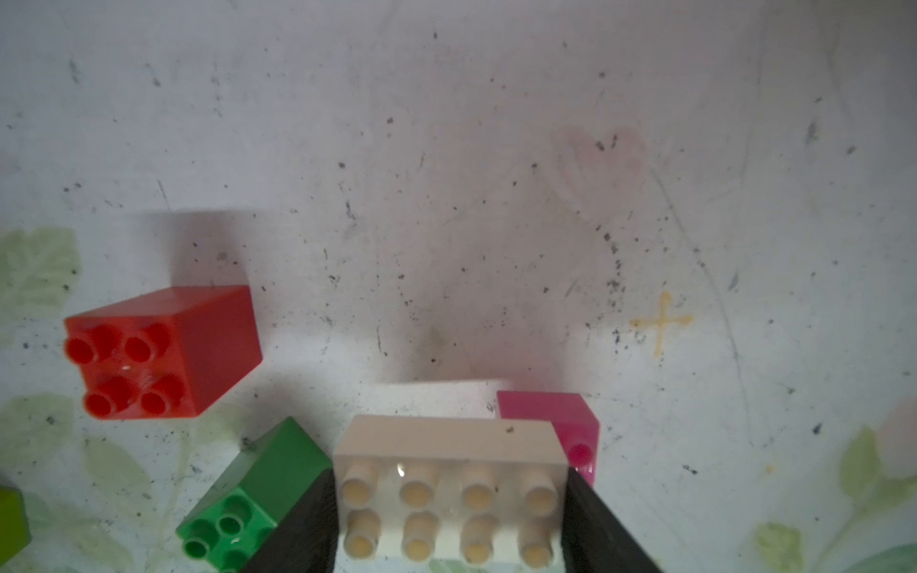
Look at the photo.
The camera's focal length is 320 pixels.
Which way is the dark green square brick near <272, 472> from the fingertips, left or right, and how far? A rough figure will do.

Best guess: 7 centimetres left.

Which way is the pink brick near <530, 408> from the fingertips, left or right, and how far? A rough figure will do.

Best guess: 3 centimetres right.

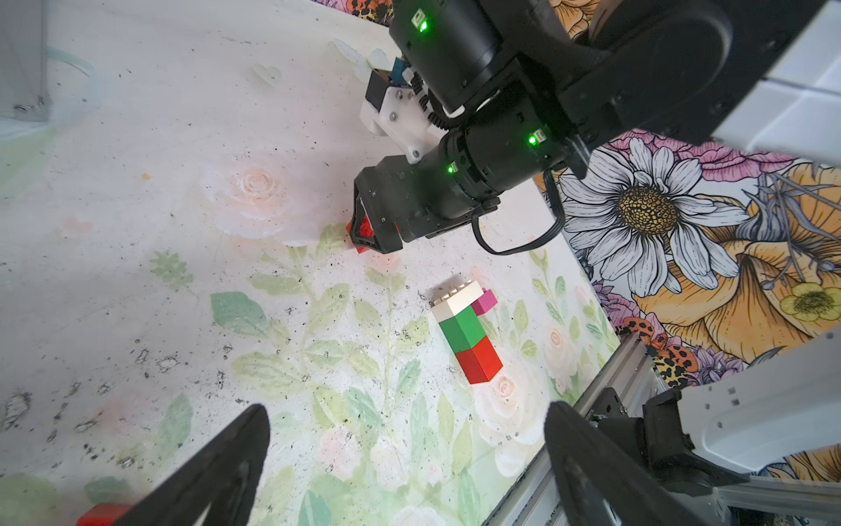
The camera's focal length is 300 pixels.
Which way is the red lego brick near <480, 362> from the fingertips, left or right, and how far? A rough figure will do.

Best guess: 8 centimetres right.

